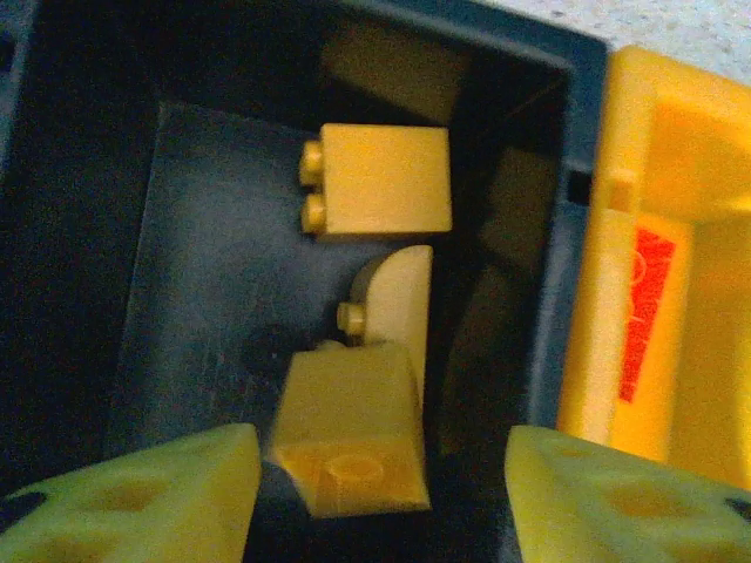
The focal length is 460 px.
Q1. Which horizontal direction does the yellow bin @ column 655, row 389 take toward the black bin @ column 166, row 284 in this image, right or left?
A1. Left.

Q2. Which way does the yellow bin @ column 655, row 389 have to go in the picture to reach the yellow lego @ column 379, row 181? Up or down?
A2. Up.

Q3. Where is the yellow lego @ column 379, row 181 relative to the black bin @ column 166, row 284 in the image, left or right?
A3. Right.

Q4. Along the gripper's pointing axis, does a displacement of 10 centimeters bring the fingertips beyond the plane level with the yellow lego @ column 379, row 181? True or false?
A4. True.

